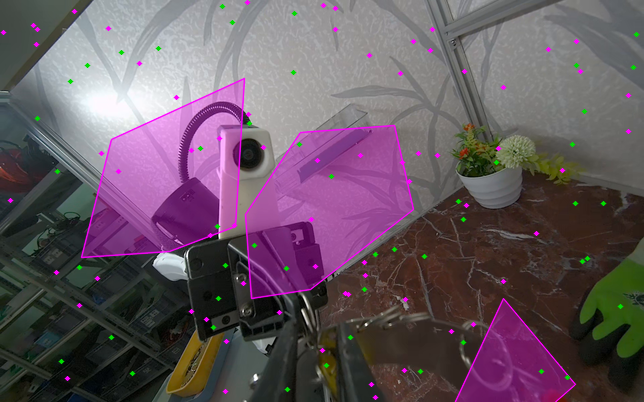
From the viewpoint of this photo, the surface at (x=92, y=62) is 575 mm away.
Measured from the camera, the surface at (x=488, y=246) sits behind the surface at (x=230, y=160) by 372 mm.
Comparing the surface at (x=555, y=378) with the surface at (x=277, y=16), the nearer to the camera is the surface at (x=555, y=378).
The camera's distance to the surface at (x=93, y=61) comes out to 575 mm.
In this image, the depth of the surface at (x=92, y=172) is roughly 654 mm.
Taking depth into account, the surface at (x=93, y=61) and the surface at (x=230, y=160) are 724 mm apart.
